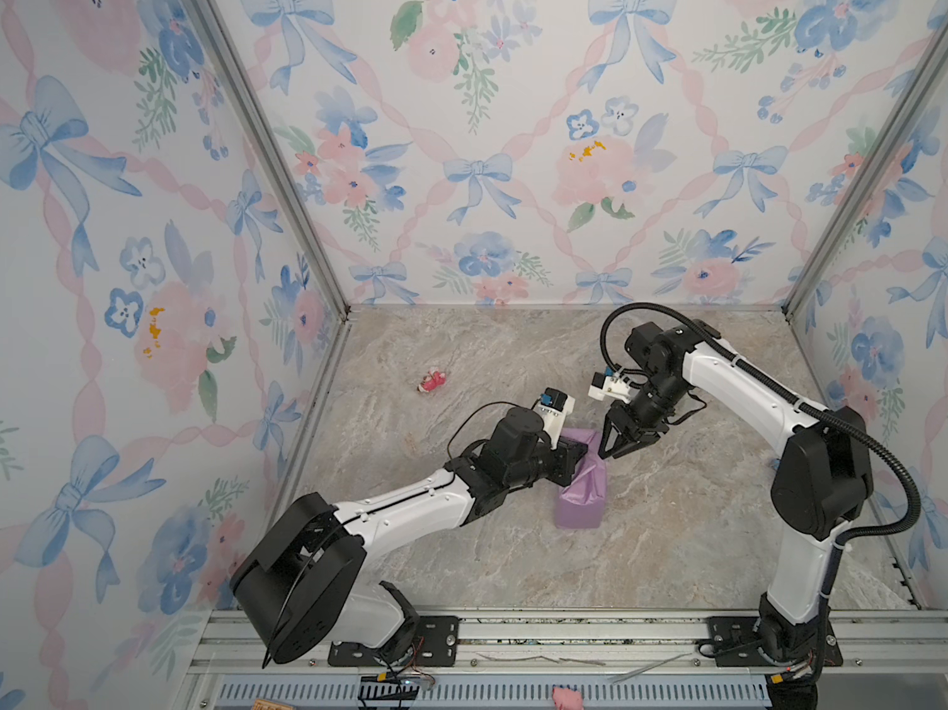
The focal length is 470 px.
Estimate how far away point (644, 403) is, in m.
0.744
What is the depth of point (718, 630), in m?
0.766
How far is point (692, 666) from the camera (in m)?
0.741
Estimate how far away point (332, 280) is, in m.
1.199
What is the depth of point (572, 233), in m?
1.120
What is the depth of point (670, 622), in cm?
79.0
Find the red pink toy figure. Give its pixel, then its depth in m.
(433, 379), 1.062 m
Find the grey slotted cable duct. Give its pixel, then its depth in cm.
(331, 692), 71.4 cm
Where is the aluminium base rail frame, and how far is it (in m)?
(921, 644), 0.774 m
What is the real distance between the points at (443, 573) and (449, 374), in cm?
44.3
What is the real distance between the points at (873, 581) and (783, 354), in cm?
52.1
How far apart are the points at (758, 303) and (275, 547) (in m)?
1.246
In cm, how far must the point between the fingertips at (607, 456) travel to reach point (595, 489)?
6.5
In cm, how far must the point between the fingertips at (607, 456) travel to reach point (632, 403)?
11.1
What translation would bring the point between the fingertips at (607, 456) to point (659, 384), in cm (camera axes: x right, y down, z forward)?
6.9, -12.9, -8.4
